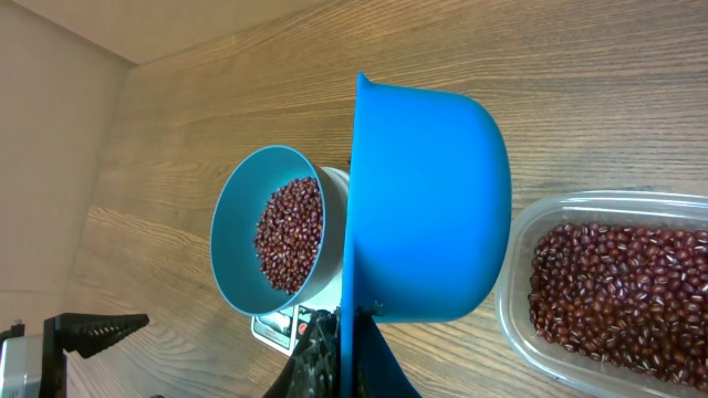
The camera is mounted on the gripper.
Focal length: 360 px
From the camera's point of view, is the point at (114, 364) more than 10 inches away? yes
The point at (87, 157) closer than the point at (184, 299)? no
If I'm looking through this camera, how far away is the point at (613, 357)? 8.8 inches
